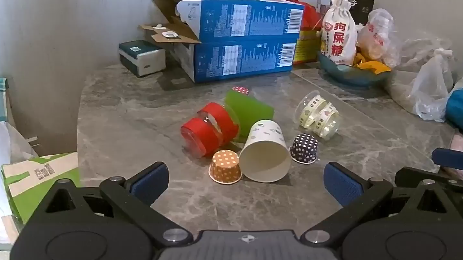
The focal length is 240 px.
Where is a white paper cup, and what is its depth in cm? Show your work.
Location: (264, 158)
Endpoints: (245, 143), (290, 163)
Size in the image = sqrt((290 - 245)**2 + (163 - 143)**2) = 49 px
Physical size ~ 6.7 cm
Distance from the camera = focal length * physical size / size in the image = 240 * 6.7 / 49 = 32.8 cm
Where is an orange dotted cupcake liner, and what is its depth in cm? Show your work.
Location: (223, 170)
Endpoints: (220, 150), (227, 184)
Size in the image = sqrt((227 - 220)**2 + (184 - 150)**2) = 35 px
Physical size ~ 4.9 cm
Distance from the camera = focal length * physical size / size in the image = 240 * 4.9 / 35 = 33.6 cm
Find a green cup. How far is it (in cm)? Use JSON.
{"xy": [250, 110], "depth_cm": 38.7}
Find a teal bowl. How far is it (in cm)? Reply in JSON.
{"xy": [346, 74], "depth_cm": 61.4}
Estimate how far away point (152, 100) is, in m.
0.490
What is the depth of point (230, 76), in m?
0.613
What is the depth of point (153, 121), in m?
0.426
